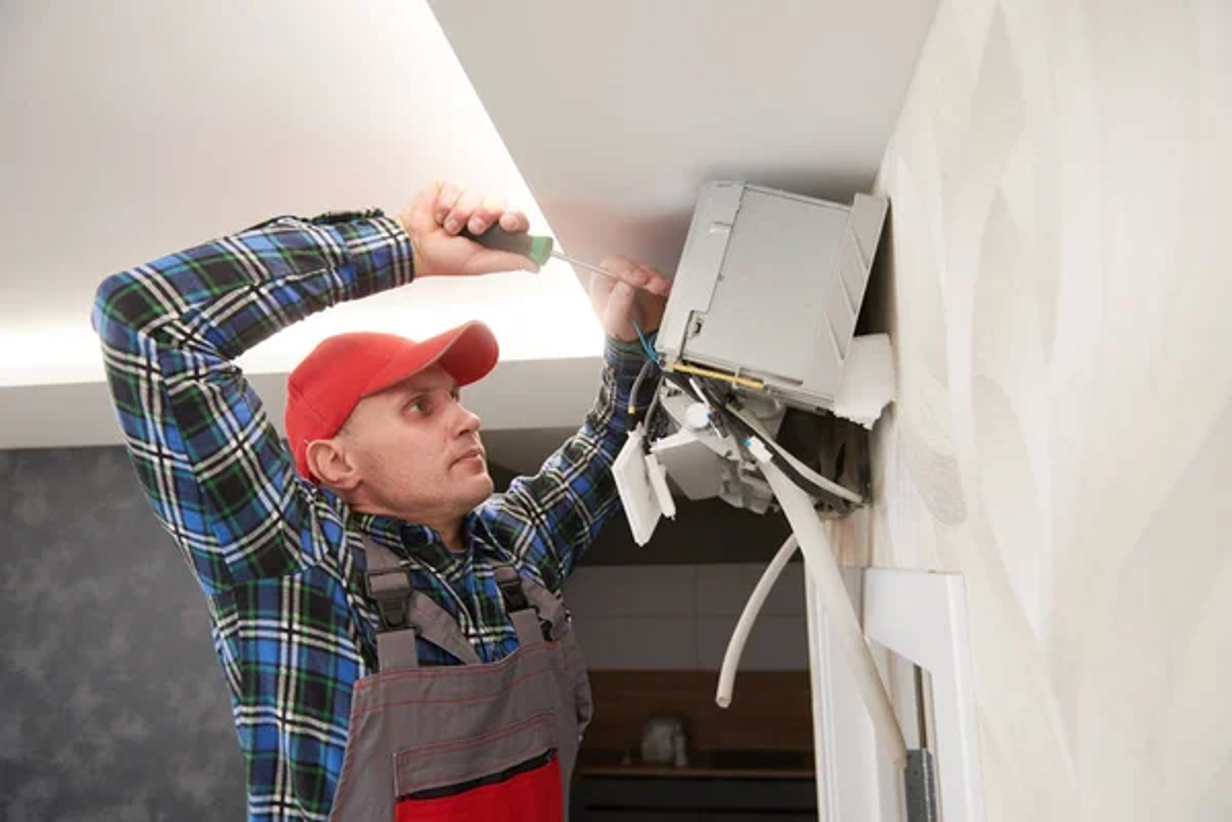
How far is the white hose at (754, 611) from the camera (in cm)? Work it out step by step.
Opposite edges: (791, 534), (716, 704)
Physical span ≈ 23.3 cm
Span in pixels = √((791 - 716)² + (704 - 534)²) = 186 px
Focal length ≈ 930 px
Distance from the camera = focal length × physical span / span in pixels = 930 × 23.3 / 186 = 116.5 cm
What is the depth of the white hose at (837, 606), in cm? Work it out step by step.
Opposite edges: (767, 451), (904, 761)
Physical span ≈ 34.3 cm
Span in pixels = √((904 - 767)² + (761 - 451)²) = 339 px
Distance from the camera = focal length × physical span / span in pixels = 930 × 34.3 / 339 = 94.1 cm
